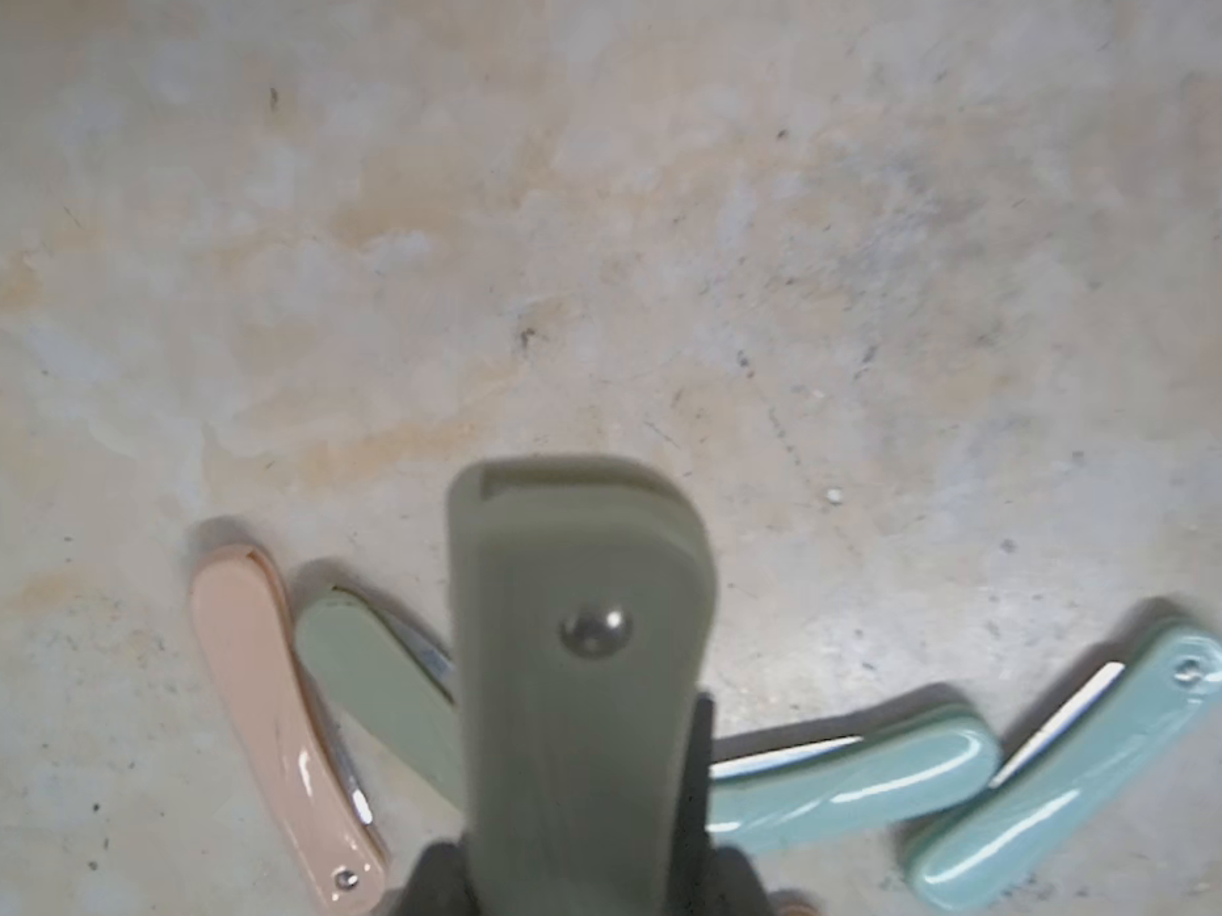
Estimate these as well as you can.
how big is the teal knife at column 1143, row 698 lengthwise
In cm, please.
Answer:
The estimated length of the teal knife at column 1143, row 698 is 9.4 cm.
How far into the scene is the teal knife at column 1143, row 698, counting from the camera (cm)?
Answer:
The range from the camera to the teal knife at column 1143, row 698 is 21.6 cm.
